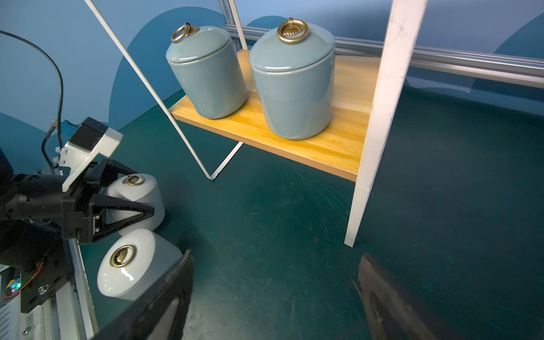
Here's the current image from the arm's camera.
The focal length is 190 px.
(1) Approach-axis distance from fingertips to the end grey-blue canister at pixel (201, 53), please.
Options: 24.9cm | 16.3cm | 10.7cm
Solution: 16.3cm
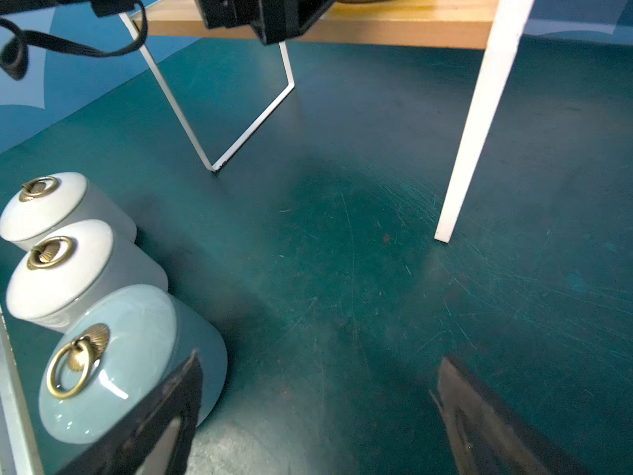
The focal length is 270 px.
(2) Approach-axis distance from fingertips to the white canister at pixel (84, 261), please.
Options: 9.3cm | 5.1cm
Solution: 9.3cm
